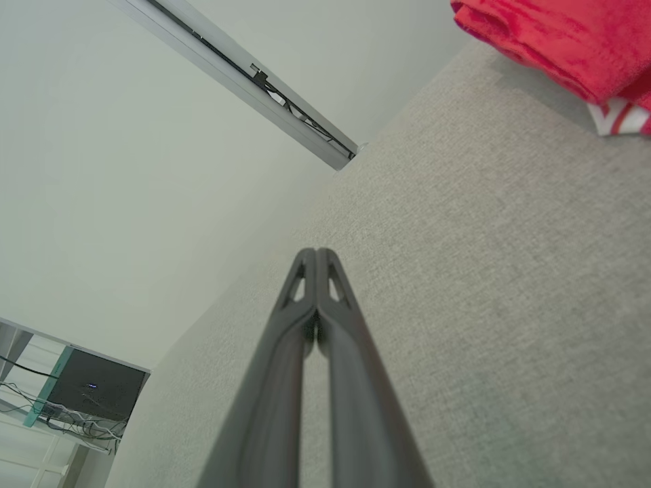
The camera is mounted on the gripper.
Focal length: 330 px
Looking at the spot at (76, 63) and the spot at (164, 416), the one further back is the spot at (76, 63).
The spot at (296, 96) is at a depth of 24.5 in.
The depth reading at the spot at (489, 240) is 6.8 in.
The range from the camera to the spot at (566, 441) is 4.5 in.
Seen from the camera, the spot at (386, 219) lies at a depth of 9.9 in.
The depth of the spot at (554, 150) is 6.7 in.
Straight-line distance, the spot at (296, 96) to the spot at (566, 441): 24.8 in.
